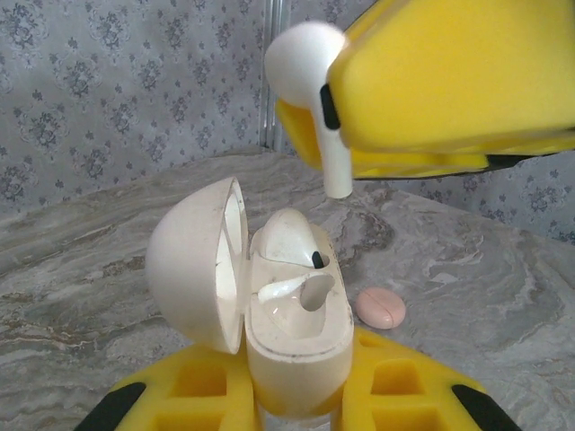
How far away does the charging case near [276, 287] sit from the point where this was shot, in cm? Estimated at 7.2 cm.
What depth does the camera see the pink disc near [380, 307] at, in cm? Somewhere near 34.6 cm.
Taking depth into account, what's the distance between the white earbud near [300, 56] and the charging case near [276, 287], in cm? Around 4.4 cm.
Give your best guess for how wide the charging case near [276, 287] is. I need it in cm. That'd be about 4.5 cm.
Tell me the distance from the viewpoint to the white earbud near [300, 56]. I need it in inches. About 2.3 in from the camera.
